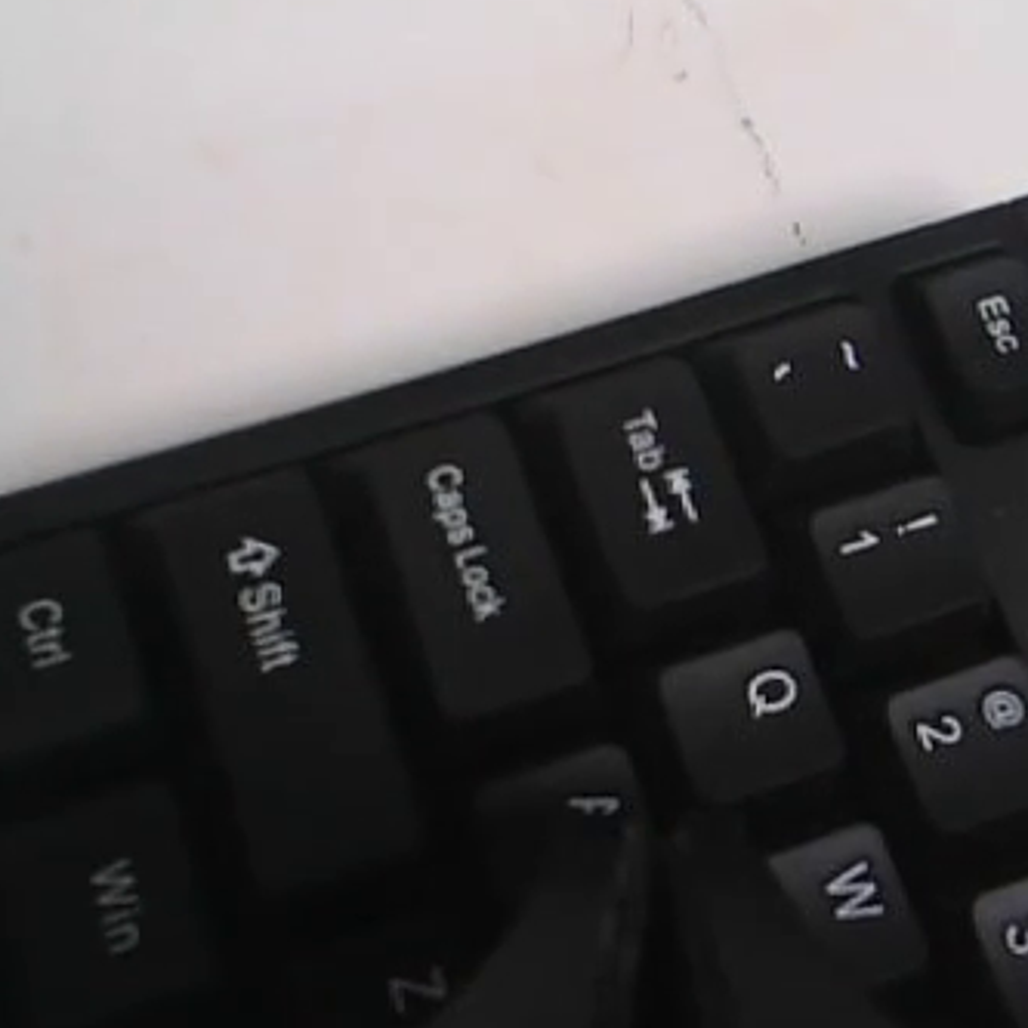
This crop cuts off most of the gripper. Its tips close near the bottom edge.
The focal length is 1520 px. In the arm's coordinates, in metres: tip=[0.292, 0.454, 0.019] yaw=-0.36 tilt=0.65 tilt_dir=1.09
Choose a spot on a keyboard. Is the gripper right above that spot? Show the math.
Keyboard: pixel (875, 551)
Where the gripper would land: (611, 1009)
Error right in the picture: about 0.022 m
Error up in the picture: about 0.041 m
Picture right, in the arm's axes = (cos(yaw), sin(yaw)) = (cos(-0.36), sin(-0.36)) = (0.936, -0.352)
Picture up, in the arm's axes = (-sin(yaw), cos(yaw)) = (0.352, 0.936)
Move = error right * picture right + error up * picture up = 0.022 * (0.936, -0.352) + 0.041 * (0.352, 0.936) = (0.035, 0.031) m
Target = tip + move = (0.292, 0.454) + (0.035, 0.031) = (0.327, 0.485) m
Length of the move = sqrt(0.035^2 + 0.031^2) = 0.047 m
Lined up (within 0.02 m)? 0.047 >= 0.02, so no
